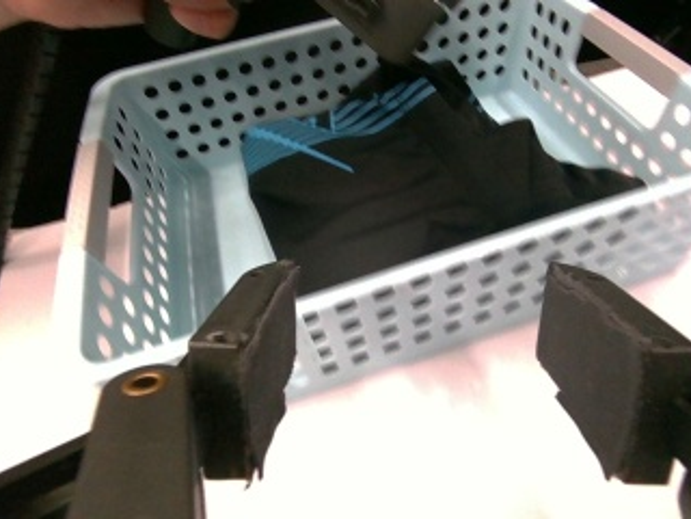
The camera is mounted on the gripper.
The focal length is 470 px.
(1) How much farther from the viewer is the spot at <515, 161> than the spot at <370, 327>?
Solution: The gap is 3.0 inches.
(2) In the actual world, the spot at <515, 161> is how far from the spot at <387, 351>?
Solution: I'd say 5.5 inches.
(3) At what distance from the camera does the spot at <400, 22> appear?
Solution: 6.2 inches from the camera.
